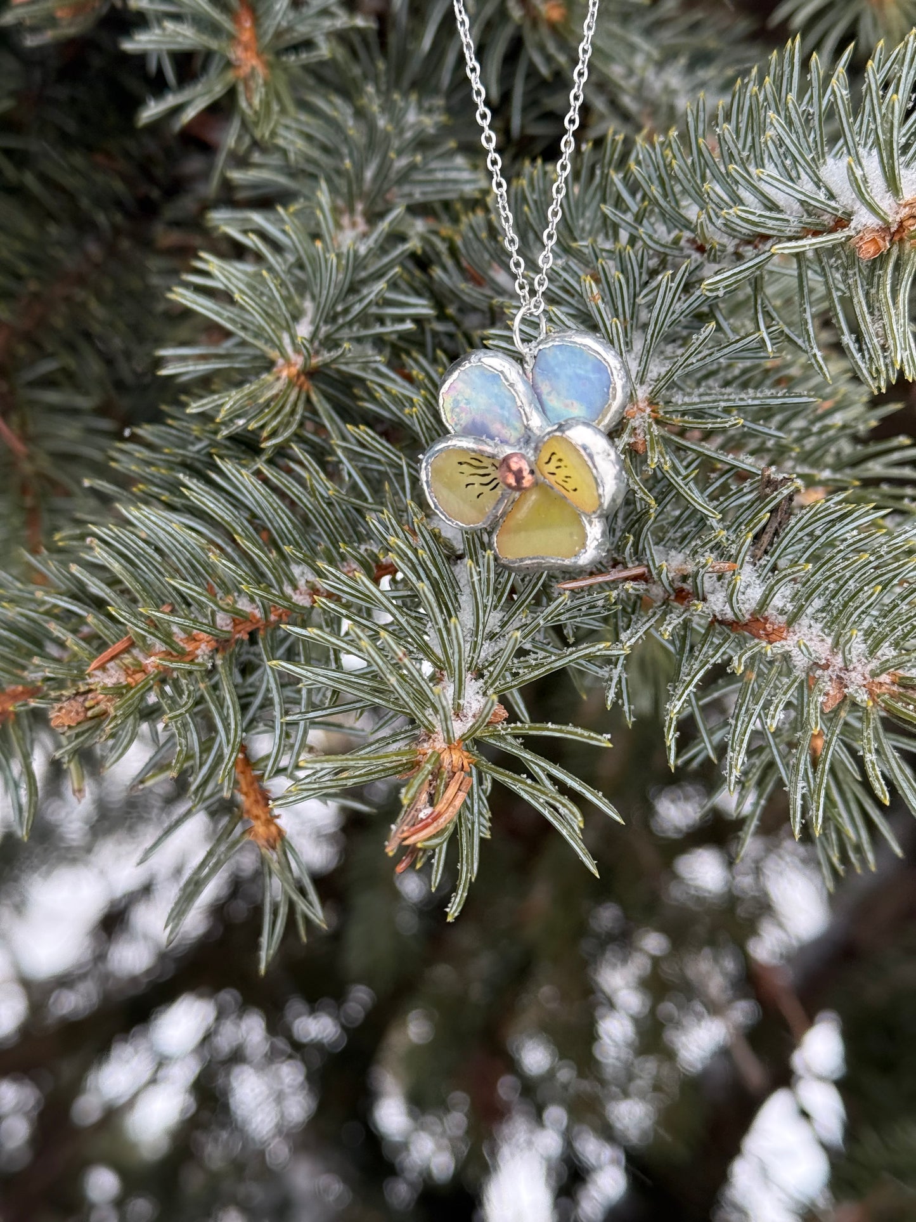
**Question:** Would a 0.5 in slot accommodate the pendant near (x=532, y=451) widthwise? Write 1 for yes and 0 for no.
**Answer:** 0

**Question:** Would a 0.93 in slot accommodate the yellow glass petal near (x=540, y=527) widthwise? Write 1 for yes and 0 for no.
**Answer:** 1

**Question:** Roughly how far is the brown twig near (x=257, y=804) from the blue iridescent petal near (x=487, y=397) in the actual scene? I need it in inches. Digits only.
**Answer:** 2.6

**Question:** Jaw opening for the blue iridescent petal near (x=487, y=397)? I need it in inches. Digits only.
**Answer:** 0.5

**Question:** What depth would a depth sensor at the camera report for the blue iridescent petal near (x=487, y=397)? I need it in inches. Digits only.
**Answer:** 7.0

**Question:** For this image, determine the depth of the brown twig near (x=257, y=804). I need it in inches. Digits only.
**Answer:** 7.1

